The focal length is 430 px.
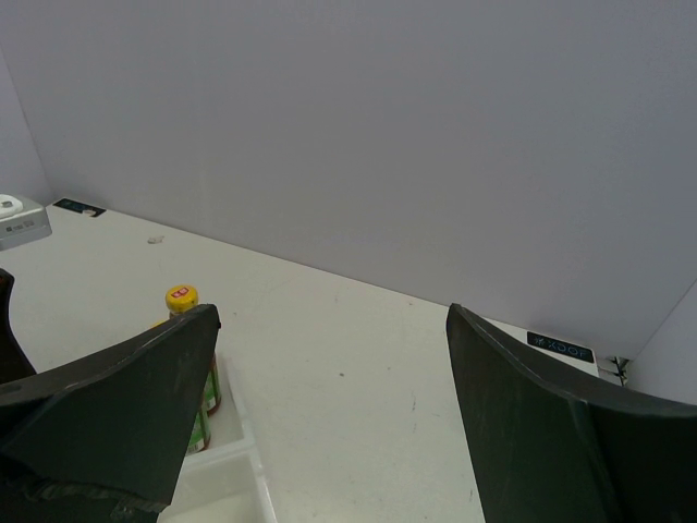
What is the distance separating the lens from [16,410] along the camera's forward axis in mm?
61

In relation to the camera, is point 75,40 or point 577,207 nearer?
point 577,207

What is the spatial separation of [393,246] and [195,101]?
41.0 centimetres

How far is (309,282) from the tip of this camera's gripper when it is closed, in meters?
0.638

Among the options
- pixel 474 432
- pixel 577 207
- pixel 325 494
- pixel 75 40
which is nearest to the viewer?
pixel 474 432

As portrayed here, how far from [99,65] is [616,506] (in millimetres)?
885

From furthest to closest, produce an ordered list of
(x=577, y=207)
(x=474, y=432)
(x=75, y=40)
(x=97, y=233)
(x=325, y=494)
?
1. (x=97, y=233)
2. (x=75, y=40)
3. (x=577, y=207)
4. (x=325, y=494)
5. (x=474, y=432)

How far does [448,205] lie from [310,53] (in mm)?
302

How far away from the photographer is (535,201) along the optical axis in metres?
0.626

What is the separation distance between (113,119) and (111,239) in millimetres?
223

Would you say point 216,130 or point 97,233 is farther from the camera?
point 97,233

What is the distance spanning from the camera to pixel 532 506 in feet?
0.272

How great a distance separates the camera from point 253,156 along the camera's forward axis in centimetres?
72.6

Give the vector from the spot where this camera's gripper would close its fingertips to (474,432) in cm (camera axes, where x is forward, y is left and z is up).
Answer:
(-3.0, -4.2, -2.9)

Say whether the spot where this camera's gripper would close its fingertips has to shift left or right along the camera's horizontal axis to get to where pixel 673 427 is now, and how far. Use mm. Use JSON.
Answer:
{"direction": "right", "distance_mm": 42}

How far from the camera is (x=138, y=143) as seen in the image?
0.782m

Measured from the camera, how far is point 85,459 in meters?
0.077

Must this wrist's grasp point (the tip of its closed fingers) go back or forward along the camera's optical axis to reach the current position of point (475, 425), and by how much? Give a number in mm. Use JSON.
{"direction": "back", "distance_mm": 30}

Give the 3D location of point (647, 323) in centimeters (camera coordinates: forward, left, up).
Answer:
(68.2, -48.3, -8.9)

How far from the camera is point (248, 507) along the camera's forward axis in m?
0.468

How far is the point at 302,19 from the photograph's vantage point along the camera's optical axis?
0.582 metres

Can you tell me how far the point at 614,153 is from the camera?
560 millimetres

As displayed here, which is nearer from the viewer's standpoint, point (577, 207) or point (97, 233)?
point (577, 207)

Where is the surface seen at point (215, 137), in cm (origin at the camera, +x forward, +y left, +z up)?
(72.7, 22.9, 22.3)

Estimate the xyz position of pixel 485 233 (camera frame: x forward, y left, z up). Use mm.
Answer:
(678, -217, 55)

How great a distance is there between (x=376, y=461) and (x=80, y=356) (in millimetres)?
438

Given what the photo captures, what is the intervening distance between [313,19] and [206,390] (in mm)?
508
